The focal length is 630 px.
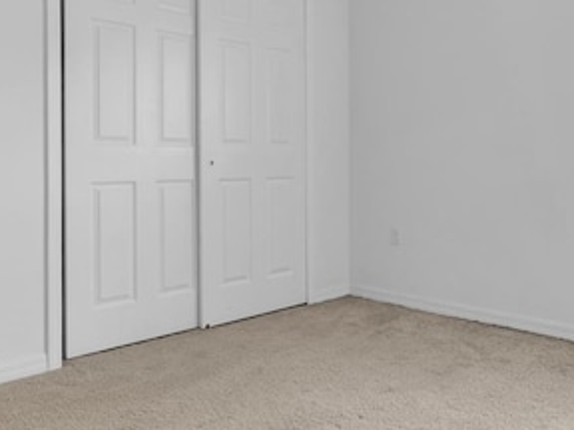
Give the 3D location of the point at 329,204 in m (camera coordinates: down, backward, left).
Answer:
(-0.08, -4.35, -0.31)

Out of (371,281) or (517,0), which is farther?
(371,281)

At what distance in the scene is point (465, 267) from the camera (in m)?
3.72

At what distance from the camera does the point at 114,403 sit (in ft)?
8.82

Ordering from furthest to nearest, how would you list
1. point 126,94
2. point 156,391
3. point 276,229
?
point 276,229, point 126,94, point 156,391

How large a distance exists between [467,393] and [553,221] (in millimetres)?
1177

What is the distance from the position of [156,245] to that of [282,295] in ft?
3.12

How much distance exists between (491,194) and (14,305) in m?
2.48

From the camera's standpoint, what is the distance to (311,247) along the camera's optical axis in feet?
14.0

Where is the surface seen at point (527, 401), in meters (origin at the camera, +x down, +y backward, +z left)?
(0.75, -2.46, -0.97)

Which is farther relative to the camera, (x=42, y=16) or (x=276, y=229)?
(x=276, y=229)

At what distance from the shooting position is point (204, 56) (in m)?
3.62

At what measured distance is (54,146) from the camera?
3.09 meters

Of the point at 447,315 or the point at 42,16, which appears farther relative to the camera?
the point at 447,315

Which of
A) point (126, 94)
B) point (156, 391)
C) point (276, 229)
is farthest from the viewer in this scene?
point (276, 229)

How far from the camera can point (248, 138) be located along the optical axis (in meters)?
3.90

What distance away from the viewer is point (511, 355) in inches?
119

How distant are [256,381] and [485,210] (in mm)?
1659

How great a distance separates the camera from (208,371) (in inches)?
119

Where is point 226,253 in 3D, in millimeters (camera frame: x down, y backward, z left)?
(218, -3851, 334)

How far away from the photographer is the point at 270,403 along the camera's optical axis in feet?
8.53

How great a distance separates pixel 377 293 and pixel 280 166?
3.60ft

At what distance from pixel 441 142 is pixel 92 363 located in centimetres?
225
